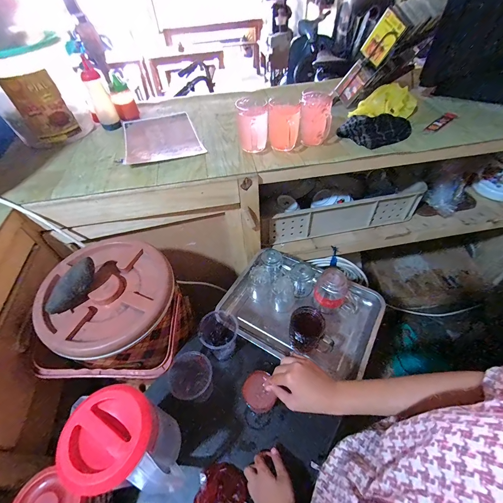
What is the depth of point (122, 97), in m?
0.80
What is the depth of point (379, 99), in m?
0.74
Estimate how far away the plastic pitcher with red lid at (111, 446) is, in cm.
46.3
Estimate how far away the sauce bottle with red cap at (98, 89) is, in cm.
78.7
